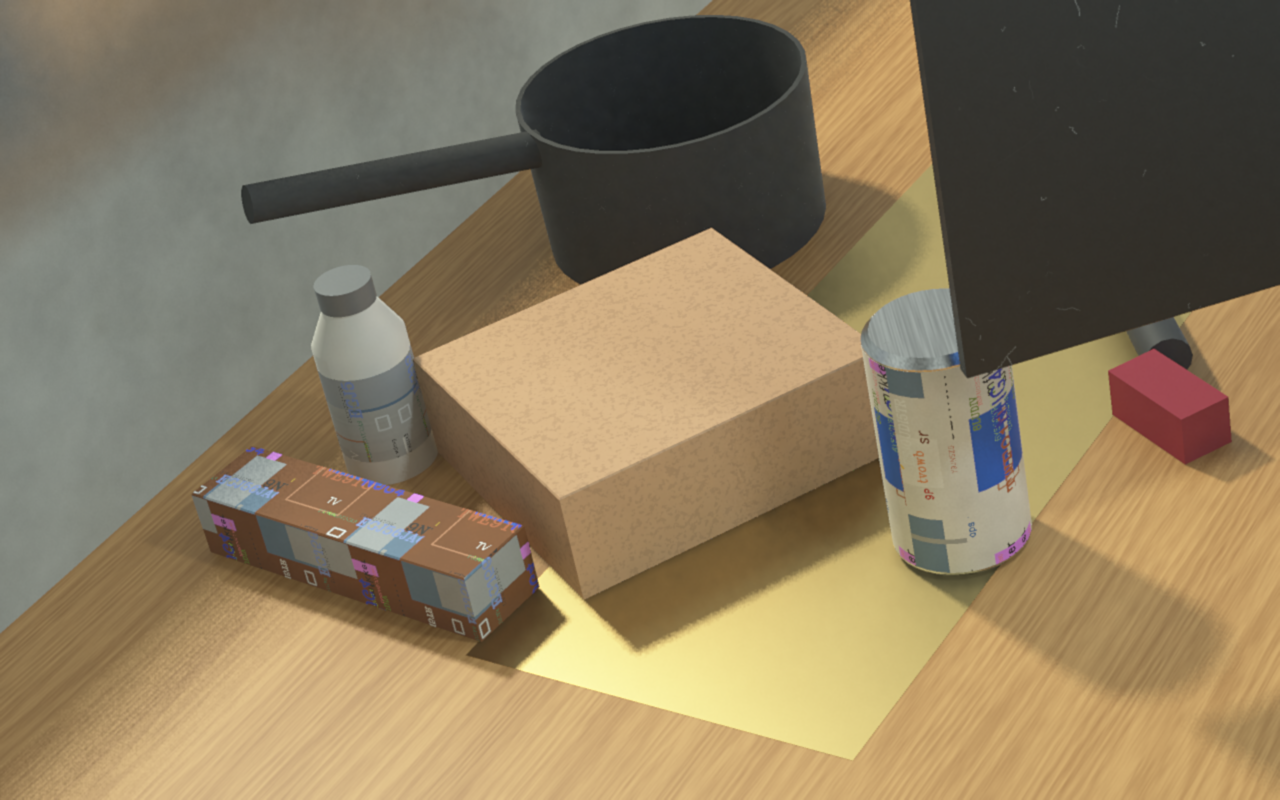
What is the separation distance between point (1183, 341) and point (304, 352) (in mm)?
685

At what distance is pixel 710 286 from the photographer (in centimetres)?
136.1

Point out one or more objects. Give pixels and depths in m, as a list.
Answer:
- bottle (370, 380): 1.337 m
- can (944, 442): 1.172 m

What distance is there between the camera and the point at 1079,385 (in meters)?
1.331

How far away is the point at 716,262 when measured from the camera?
54.35 inches

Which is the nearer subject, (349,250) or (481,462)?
(481,462)

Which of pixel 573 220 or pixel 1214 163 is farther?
pixel 573 220

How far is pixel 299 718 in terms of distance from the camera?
3.999 feet

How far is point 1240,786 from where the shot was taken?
106.8 centimetres

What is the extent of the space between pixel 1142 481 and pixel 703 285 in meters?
0.255

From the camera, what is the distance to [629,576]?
4.140ft

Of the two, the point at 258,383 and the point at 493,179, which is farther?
the point at 493,179

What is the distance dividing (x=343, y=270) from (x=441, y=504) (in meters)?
0.145

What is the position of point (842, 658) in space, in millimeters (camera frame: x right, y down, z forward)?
(92, 117, 1183)

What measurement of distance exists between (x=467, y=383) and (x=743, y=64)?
1.126 ft

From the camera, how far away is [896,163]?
1564 millimetres

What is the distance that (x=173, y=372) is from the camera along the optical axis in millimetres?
1666

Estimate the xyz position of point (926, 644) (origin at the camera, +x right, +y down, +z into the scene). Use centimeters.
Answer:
(13.0, 11.1, 118.0)
